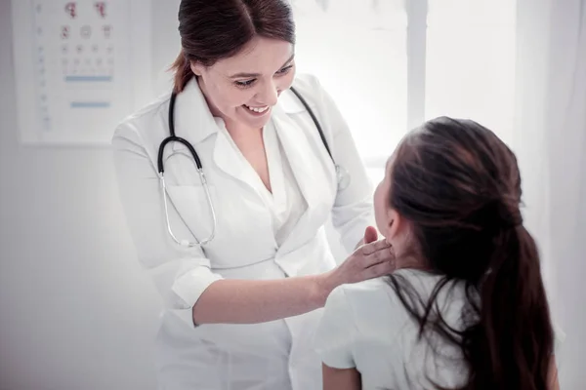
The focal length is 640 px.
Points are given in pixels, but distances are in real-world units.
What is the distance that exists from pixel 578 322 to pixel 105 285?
148 cm

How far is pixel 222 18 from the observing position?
1293 mm

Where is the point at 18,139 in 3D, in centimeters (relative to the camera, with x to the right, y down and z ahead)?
(-92, -18, 213)

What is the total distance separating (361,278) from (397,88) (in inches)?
33.7

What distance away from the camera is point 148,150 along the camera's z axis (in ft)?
4.68

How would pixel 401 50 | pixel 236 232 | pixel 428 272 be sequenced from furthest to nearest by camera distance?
pixel 401 50
pixel 236 232
pixel 428 272

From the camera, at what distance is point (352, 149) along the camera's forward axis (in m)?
1.62

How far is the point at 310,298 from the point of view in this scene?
4.19 feet

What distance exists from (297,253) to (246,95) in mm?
398

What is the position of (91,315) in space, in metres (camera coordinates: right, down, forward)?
(-0.68, 0.41, 2.16)

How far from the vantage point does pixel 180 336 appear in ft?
4.88

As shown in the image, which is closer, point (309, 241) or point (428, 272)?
point (428, 272)

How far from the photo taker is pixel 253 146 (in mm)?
1571

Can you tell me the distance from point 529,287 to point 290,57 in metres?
0.71

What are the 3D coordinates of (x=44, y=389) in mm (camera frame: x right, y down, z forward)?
(-870, 682, 2232)

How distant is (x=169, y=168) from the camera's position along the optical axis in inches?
56.3

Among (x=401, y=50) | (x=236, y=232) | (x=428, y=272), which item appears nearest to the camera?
(x=428, y=272)

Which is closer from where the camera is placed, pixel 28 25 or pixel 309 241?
pixel 309 241

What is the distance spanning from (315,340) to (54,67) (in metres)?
1.45

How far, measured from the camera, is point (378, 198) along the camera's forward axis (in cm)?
112

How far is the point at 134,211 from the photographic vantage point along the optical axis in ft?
4.64

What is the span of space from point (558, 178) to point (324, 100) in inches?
27.9

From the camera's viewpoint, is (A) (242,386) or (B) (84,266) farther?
(B) (84,266)
